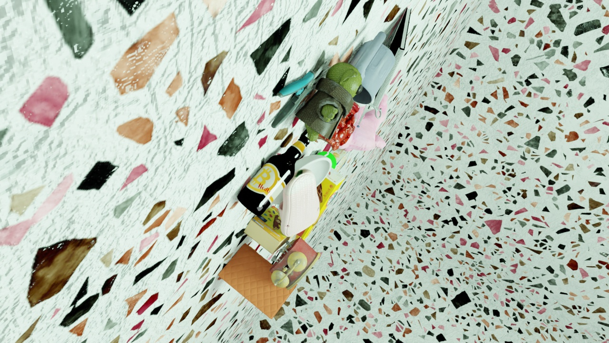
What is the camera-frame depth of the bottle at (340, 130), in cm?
95.1
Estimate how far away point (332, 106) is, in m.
0.759
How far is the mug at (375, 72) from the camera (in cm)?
88.7
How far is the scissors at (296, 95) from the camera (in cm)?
73.1
